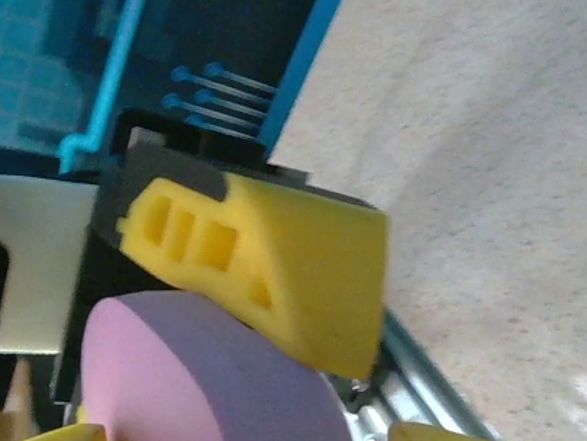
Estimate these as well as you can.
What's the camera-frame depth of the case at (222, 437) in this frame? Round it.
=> Approximately 7 centimeters.
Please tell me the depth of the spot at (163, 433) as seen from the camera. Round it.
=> Approximately 8 centimeters.
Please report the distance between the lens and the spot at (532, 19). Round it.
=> Approximately 44 centimeters.
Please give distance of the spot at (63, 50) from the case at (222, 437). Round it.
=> Approximately 67 centimeters.
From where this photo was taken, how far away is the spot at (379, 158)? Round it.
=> Approximately 56 centimeters.
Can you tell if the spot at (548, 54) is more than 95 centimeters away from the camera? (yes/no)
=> No.
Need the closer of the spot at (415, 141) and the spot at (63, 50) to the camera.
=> The spot at (415, 141).
